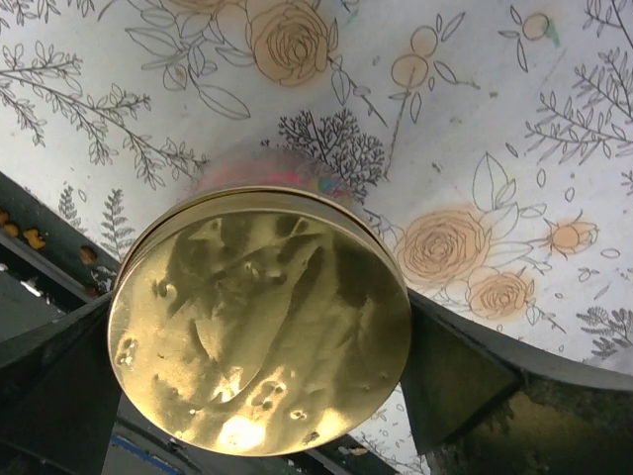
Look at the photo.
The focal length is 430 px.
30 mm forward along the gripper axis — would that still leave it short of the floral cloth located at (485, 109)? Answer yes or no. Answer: Yes.
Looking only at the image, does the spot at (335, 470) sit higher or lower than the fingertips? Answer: Lower.
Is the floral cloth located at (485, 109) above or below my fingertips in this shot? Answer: Above.
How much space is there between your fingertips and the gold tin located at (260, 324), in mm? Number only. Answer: 39
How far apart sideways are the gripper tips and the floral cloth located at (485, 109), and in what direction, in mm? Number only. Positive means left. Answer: -82
